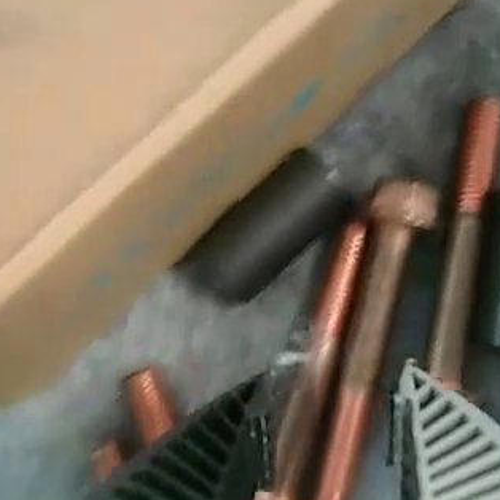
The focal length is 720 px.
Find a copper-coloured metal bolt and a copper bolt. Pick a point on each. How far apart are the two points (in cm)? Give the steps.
Copper-coloured metal bolt: at (306, 403), depth ≈ 16.4 cm
Copper bolt: at (405, 207), depth ≈ 15.9 cm
Difference in the image plane ≈ 4.9 cm
Depth difference = 16.4 − 15.9 = 0.5 cm
Total distance = √(difference in the image plane² + depth difference²) = √(4.9² + 0.5²) = 4.9 cm
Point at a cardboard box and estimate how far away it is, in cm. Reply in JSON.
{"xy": [48, 89], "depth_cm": 18.8}
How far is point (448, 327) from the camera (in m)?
0.162
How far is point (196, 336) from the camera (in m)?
0.179
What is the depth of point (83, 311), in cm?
15.7
